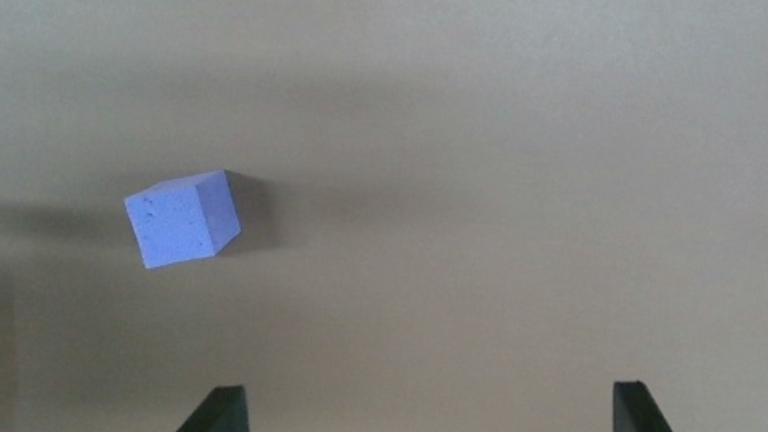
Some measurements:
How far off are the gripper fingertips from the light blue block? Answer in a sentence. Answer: The fingertips are 15.5 in from the light blue block.
